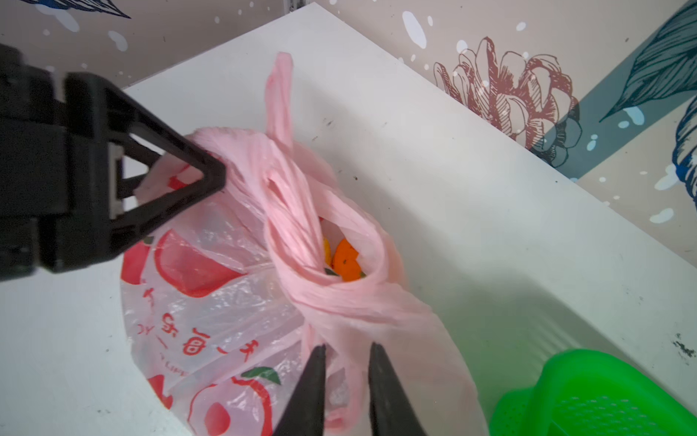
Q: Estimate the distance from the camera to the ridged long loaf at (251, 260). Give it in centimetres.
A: not in view
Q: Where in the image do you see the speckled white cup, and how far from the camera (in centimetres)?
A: speckled white cup not visible
Q: Distance between pixel (393, 46) and pixel (621, 110) please
Give it in centimetres.
A: roughly 36.7 cm
